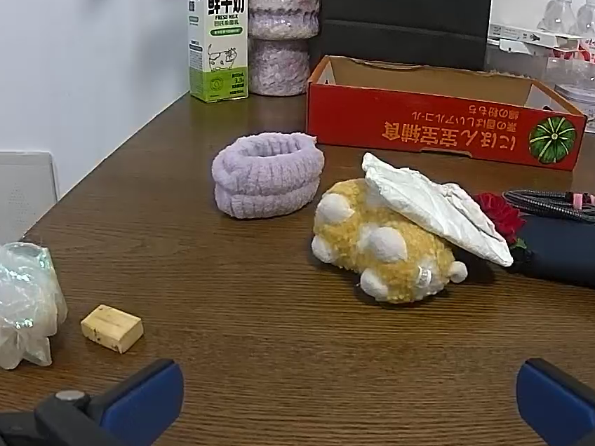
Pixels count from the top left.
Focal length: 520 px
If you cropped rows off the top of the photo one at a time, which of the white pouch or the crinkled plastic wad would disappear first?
The white pouch

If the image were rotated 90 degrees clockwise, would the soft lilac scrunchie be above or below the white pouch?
Above

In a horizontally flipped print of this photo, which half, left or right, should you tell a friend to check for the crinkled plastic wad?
Right

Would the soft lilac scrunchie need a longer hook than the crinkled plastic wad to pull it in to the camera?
Yes

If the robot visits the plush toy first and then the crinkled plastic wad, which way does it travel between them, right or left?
Left

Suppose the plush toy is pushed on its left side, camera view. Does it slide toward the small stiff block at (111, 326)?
No

